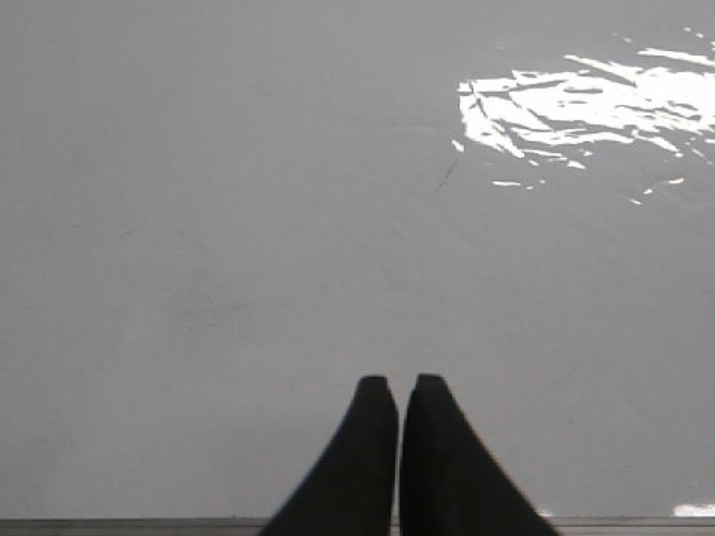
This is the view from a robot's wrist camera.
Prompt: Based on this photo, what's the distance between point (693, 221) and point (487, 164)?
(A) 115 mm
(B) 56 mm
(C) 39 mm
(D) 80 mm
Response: D

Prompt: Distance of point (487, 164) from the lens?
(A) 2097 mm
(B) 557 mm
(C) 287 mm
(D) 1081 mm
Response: C

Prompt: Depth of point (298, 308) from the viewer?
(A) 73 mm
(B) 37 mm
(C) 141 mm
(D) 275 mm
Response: D

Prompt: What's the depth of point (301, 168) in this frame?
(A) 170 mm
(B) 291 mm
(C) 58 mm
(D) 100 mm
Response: B

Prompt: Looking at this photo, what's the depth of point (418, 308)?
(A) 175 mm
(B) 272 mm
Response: B

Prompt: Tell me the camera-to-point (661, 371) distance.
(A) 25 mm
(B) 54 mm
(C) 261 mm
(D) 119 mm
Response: C

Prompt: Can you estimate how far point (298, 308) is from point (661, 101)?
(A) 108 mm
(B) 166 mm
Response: B

